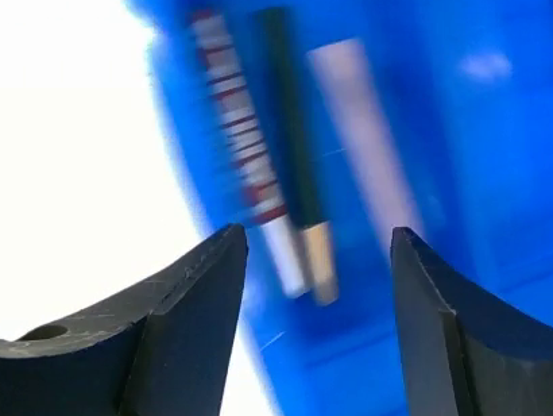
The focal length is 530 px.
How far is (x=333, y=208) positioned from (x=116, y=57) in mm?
114

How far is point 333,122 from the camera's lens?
23.4 cm

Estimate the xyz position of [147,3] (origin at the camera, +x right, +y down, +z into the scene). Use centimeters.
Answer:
(-3.5, -5.6, 14.6)

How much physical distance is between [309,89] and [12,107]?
122mm

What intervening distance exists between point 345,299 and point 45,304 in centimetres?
13.7

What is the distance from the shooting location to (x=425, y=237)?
0.25m

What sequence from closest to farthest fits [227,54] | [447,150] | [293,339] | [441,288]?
[441,288]
[227,54]
[447,150]
[293,339]

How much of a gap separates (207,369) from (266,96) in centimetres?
13.8

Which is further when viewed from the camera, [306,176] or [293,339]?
[293,339]

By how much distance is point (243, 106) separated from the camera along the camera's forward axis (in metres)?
0.22

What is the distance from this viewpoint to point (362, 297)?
10.20 inches

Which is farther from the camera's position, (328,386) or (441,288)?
(328,386)

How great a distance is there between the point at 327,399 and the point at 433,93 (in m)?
0.14

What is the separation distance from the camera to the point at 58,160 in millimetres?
233

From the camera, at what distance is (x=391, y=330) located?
25.9cm

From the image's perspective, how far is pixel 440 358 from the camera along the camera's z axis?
0.08m

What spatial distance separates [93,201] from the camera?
24.0cm

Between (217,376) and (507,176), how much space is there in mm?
186

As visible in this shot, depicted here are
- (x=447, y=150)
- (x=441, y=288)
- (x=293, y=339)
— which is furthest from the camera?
(x=293, y=339)

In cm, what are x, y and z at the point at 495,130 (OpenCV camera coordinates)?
(10.5, -3.7, 24.3)

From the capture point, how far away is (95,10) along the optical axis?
0.22 metres

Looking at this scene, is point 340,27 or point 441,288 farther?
point 340,27

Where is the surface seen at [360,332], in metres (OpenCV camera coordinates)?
(0.041, 0.061, 0.260)
